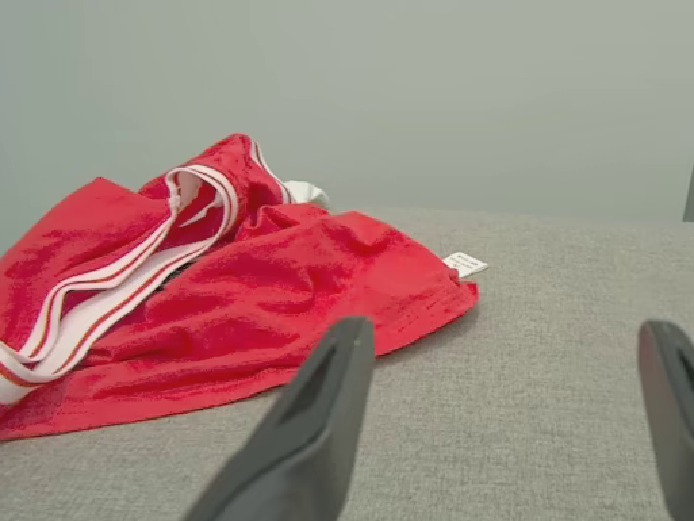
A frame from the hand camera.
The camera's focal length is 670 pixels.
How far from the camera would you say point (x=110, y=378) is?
32.7 cm
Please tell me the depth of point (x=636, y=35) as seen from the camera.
68.1 cm
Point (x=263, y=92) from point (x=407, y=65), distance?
17.6 cm
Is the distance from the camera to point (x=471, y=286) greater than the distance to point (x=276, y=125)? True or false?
False
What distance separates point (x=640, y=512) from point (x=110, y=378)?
24.1 cm
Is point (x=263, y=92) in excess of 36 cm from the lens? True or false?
True
